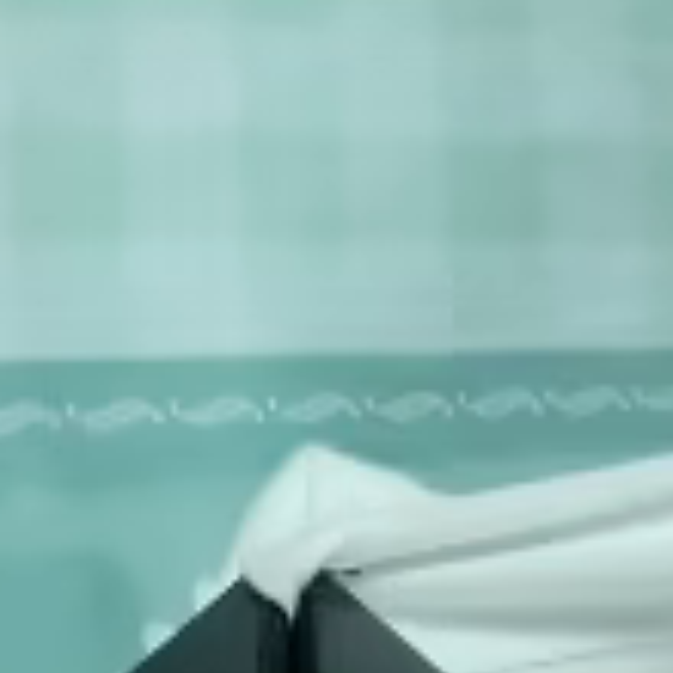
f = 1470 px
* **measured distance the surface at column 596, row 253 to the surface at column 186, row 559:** 0.186m
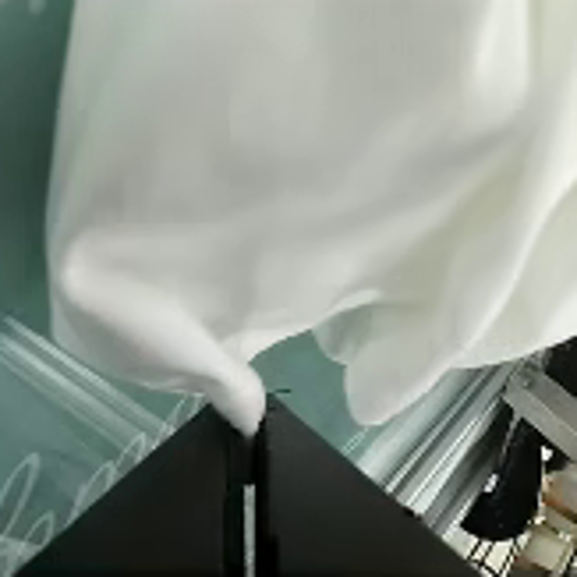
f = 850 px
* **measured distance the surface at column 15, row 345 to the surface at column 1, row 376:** 0.007m
